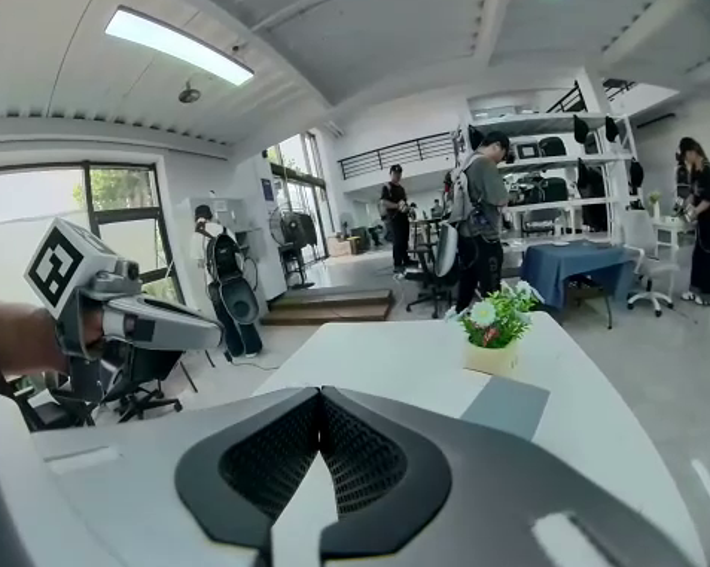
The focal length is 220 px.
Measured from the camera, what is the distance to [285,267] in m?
4.163

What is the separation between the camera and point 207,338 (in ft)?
0.564

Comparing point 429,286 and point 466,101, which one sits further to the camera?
point 466,101

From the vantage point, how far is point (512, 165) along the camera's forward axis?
1788 mm

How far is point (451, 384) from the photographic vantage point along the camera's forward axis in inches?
11.41

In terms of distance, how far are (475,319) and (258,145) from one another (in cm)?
378.0

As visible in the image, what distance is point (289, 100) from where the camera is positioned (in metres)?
2.332

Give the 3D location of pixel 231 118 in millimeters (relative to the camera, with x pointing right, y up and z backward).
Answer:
(-1584, 2222, -2298)

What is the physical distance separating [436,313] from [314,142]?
5434mm

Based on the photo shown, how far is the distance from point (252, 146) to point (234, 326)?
2.788 meters

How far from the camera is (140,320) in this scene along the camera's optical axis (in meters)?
0.137

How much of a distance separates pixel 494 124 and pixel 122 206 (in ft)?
13.757

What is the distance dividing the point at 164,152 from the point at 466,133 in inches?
138.90

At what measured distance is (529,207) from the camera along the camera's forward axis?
1.810 m

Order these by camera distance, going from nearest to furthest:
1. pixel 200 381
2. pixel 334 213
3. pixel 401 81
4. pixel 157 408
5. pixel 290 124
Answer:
1. pixel 157 408
2. pixel 200 381
3. pixel 401 81
4. pixel 290 124
5. pixel 334 213

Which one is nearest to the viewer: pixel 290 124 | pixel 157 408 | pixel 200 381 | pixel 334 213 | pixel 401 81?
pixel 157 408

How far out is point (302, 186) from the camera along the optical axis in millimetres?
5181

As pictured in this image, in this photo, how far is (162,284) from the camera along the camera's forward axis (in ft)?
7.812

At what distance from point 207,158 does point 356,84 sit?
240.0 cm

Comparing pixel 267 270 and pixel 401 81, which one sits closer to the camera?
pixel 401 81

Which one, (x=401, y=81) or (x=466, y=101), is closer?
(x=401, y=81)

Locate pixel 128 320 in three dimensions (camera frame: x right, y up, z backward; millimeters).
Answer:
(-188, -33, -132)

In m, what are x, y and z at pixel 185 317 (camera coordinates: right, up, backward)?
(-0.151, -0.032, -0.167)
